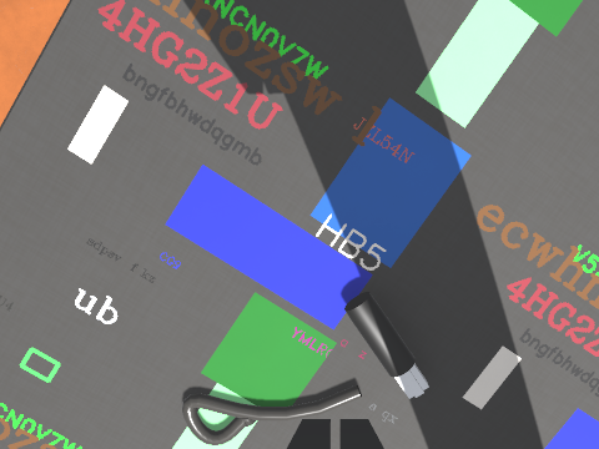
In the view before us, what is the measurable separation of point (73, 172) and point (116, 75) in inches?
1.95

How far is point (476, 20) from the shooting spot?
0.217m

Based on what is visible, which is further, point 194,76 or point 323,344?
point 323,344

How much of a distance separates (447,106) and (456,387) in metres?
0.142

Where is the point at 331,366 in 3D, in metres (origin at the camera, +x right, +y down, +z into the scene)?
(0.016, 0.072, 0.251)

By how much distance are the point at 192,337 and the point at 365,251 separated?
9.6cm

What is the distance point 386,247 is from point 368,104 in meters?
0.069

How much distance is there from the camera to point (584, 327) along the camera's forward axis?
0.242 meters

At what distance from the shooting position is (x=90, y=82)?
230 mm

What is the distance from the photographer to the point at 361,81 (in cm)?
22.4

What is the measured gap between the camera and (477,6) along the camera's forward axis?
0.216 meters

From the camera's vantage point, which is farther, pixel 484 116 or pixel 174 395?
pixel 174 395

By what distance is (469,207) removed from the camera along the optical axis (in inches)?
9.18

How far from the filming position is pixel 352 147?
23.0cm

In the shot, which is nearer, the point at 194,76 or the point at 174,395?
the point at 194,76

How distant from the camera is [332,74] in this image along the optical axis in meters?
0.224

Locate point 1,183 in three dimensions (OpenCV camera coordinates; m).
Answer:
(-0.138, -0.019, 0.240)
